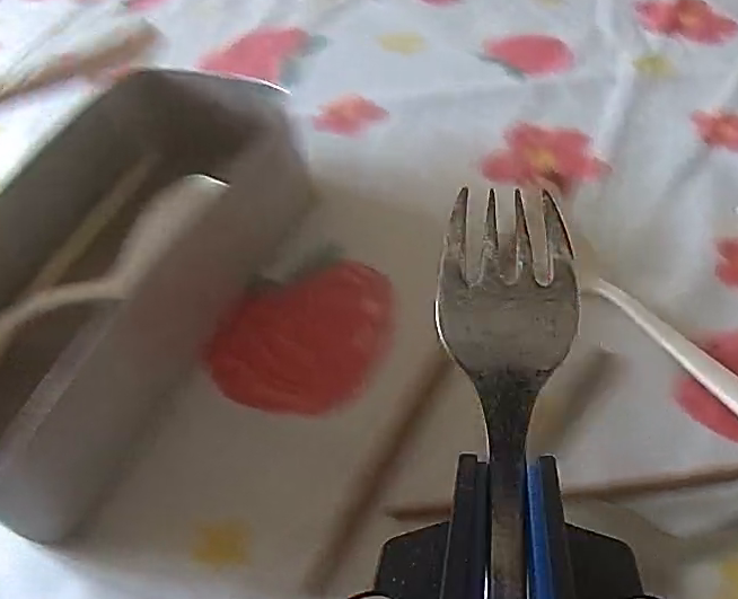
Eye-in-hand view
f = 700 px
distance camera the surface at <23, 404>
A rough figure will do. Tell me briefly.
The scene depth at the surface at <23, 404> is 274 mm.
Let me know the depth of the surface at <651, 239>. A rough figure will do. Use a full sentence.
In this image, the depth of the surface at <651, 239> is roughly 271 mm.
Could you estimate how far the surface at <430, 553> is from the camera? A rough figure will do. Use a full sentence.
The photo places the surface at <430, 553> at a depth of 94 mm.
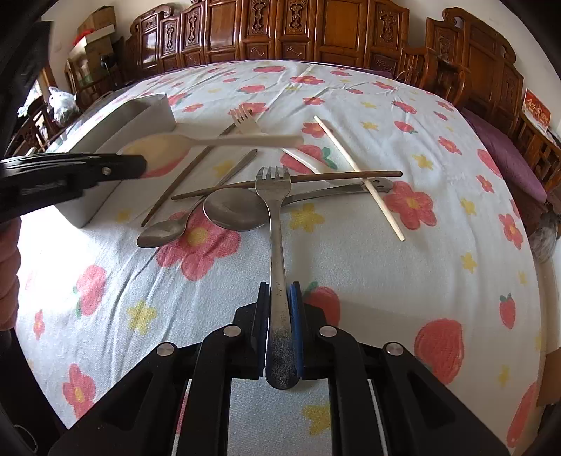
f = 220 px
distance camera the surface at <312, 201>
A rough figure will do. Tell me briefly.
The scene depth at the surface at <312, 201> is 168 mm.
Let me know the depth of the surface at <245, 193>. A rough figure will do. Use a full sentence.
In this image, the depth of the surface at <245, 193> is roughly 156 mm.
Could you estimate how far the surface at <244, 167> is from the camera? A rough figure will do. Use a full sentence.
The photo places the surface at <244, 167> at a depth of 194 mm.
